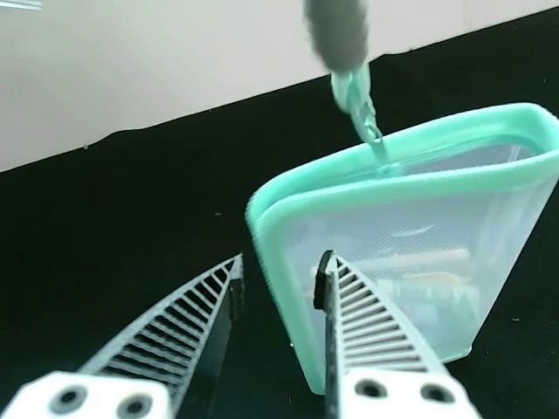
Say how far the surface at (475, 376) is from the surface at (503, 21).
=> They're about 55.2 centimetres apart.
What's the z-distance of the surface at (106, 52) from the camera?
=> 53.3 centimetres.
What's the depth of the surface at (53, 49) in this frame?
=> 52.0 centimetres from the camera.
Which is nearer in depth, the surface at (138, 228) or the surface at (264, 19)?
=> The surface at (138, 228) is nearer the lens.
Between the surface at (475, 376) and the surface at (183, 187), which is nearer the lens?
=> The surface at (475, 376) is closer to the camera.
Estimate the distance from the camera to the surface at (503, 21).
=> Approximately 61.1 centimetres.
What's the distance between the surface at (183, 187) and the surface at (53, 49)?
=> The distance is about 26.3 centimetres.
